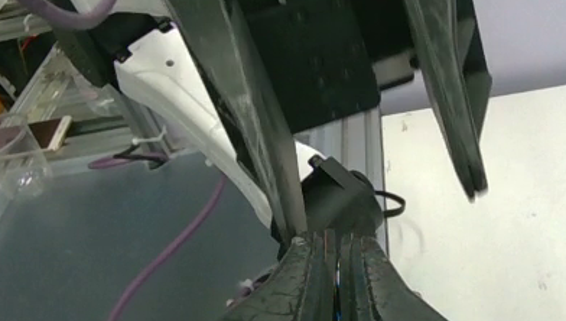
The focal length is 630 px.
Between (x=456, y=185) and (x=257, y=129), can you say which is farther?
(x=456, y=185)

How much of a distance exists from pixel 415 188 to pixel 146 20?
1.070 ft

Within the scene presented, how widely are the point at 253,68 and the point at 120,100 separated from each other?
0.623 metres

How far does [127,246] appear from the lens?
0.745m

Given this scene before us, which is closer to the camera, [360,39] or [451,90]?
[451,90]

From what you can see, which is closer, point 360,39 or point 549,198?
point 360,39

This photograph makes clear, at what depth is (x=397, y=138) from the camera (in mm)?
750

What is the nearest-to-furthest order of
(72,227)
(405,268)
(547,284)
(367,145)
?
(547,284) → (405,268) → (367,145) → (72,227)

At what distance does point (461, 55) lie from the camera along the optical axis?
198mm

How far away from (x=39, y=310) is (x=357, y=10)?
603 millimetres

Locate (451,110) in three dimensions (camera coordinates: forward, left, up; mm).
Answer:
(172, -47, 14)

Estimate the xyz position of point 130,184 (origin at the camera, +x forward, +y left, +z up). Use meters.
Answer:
(0.833, 0.193, -0.031)

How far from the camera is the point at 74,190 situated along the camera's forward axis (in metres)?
0.857

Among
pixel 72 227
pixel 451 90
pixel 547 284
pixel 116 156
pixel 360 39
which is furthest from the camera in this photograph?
pixel 116 156

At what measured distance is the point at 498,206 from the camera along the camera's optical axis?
2.055 feet

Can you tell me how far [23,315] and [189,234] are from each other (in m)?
0.196

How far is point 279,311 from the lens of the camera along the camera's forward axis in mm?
96

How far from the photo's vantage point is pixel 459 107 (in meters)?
0.172

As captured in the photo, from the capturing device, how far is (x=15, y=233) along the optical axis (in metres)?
0.823

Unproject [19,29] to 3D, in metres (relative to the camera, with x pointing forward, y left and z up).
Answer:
(1.265, 0.502, 0.251)

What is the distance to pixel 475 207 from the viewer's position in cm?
63.4

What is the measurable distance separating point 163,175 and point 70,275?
0.166 meters
